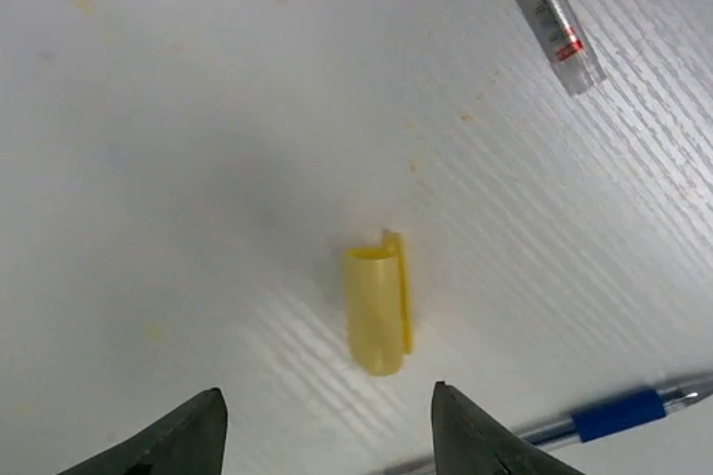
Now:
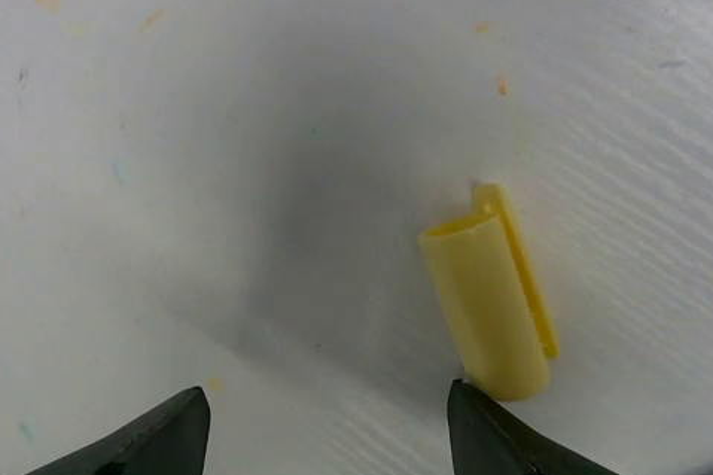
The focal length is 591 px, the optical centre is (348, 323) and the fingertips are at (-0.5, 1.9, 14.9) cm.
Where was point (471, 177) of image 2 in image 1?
[383, 225]
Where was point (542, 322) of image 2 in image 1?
[406, 329]
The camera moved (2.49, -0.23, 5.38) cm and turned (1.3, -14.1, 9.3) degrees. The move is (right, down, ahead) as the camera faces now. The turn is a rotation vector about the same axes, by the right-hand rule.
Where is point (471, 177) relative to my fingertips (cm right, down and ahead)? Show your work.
Match in image 1: (383, 225)
Lens distortion: small
Without the rotation = (383, 225) rotated by (-1.3, 14.1, -9.3) degrees = (517, 218)
Parallax in x = 517 - 471 = 46 px
Pixels from centre = 517 - 348 = 169 px
Depth = (focal length × move right - pixels from centre × move ahead) / parallax = (591 × 2.49 - 169 × 5.38) / 46 = (1471.59 - 909.22) / 46 = 562.37 / 46 = 12.2 cm
Right of the camera = (x - centre x) × depth / focal length = (471 - 348) × 12.2 / 591 = 2.5 cm
Down from the camera = (y - centre y) × depth / focal length = (177 - 323) × 12.2 / 591 = -3.0 cm
Offset = (right, down, depth) - fingertips = (2.5, -3.0, 12.2) - (-0.5, 1.9, 14.9) = (3.0, -4.9, -2.7) cm
Between the fingers? no
